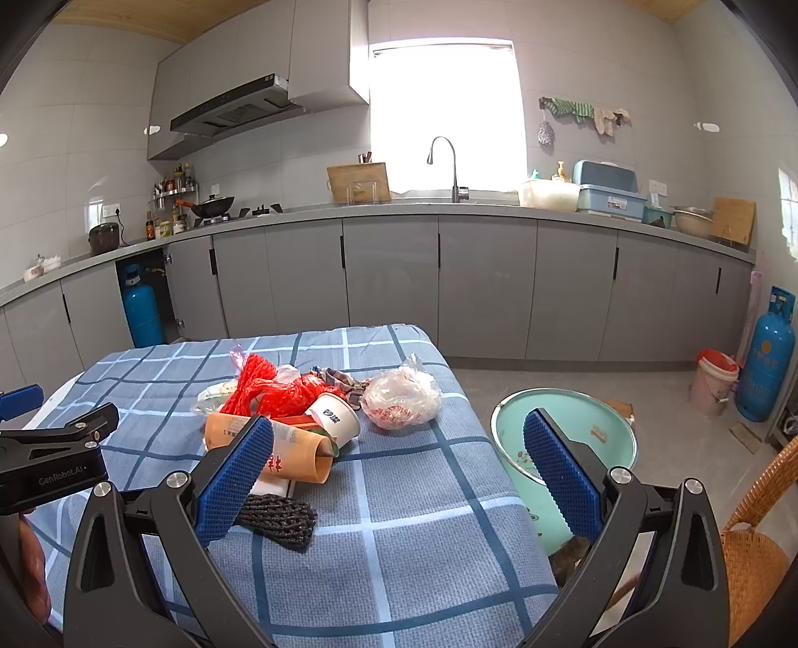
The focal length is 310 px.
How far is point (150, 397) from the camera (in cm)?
42.7
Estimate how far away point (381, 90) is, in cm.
150.1
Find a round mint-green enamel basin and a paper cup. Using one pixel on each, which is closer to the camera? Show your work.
Round mint-green enamel basin: at (586, 419), depth ~ 41.4 cm
Paper cup: at (330, 410), depth ~ 33.0 cm
Comparison: 33.0 < 41.4
Closer to the camera: paper cup
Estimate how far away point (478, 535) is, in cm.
22.2
